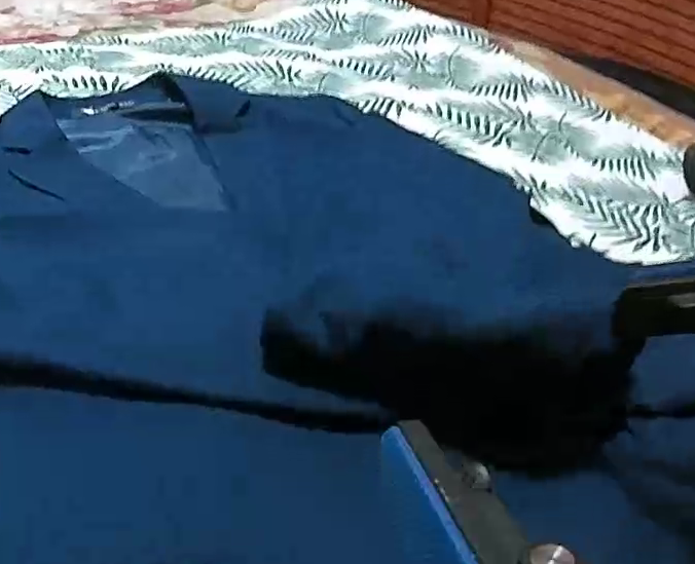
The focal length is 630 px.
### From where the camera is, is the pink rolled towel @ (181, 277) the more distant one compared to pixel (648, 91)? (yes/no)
Not in this picture.

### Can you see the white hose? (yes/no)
No.

